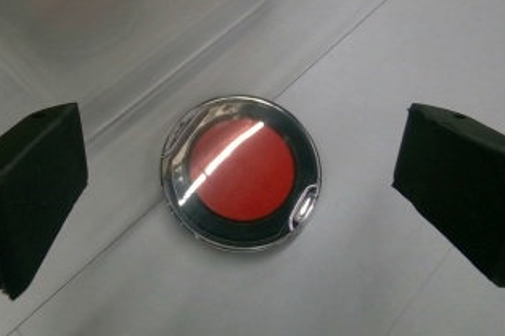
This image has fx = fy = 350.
Give me the width of the red disc, please.
=> ~4.0 cm.
Find the depth of the red disc.
=> ~13.5 cm.
